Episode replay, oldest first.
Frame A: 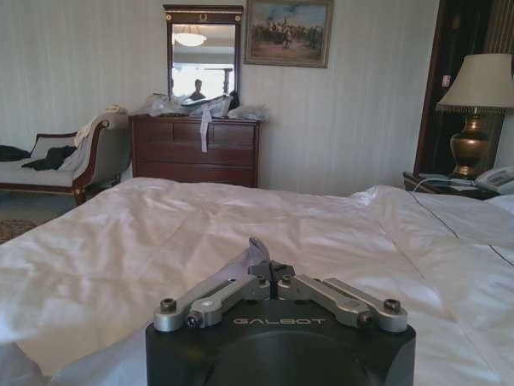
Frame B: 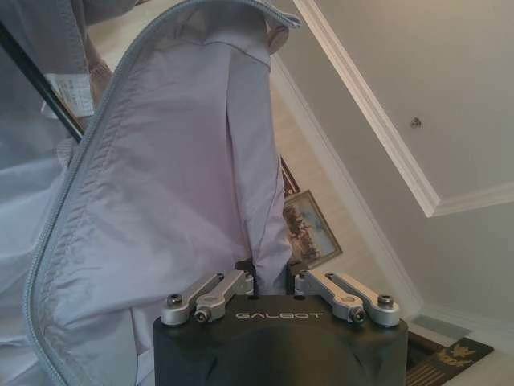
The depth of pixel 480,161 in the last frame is 7 feet.
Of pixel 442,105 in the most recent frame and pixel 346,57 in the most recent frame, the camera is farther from pixel 346,57 in the most recent frame.
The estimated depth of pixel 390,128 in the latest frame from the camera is 9 feet.
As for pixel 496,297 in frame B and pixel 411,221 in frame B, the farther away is pixel 411,221 in frame B.
